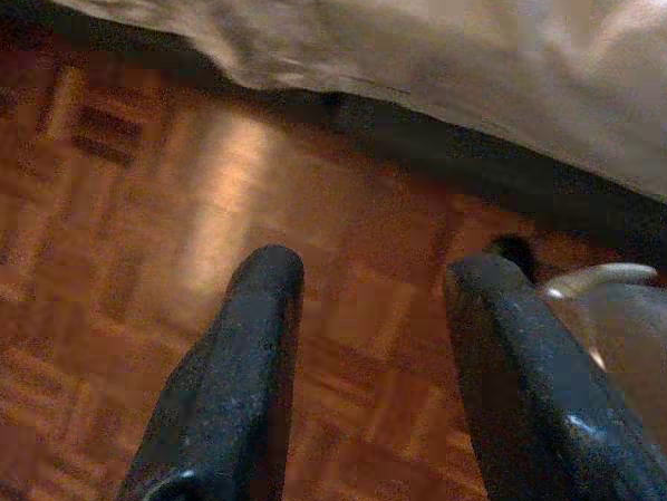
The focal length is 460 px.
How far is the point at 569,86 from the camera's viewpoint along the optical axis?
25.5 centimetres

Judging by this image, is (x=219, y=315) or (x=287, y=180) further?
(x=287, y=180)

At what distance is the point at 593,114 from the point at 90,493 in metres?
1.00

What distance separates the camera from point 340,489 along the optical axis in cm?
74.0

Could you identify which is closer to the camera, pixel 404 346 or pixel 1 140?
pixel 404 346

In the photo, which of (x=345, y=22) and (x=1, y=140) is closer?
(x=345, y=22)

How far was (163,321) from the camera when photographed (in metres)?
0.78

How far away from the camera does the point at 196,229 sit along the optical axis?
755mm

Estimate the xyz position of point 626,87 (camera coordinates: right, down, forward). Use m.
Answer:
(0.162, -0.090, 0.242)

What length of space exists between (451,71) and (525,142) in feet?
0.28

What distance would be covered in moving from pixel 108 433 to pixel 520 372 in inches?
36.96

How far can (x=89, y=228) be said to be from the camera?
806 millimetres

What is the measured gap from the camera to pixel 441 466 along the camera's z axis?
71.2 cm

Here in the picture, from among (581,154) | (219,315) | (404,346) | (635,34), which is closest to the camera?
(219,315)

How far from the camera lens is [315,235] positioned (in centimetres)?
71.4

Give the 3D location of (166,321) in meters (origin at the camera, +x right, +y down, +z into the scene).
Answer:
(-0.291, 0.124, 0.783)

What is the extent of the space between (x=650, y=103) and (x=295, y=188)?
528mm

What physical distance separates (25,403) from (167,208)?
1.576ft

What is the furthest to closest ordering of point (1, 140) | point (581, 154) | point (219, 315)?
point (1, 140), point (581, 154), point (219, 315)

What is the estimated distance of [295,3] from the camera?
284mm

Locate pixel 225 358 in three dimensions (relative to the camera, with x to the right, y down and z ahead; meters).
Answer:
(-0.015, 0.015, 0.063)

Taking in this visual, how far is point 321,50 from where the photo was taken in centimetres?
32.4

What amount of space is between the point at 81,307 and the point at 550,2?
2.798 ft
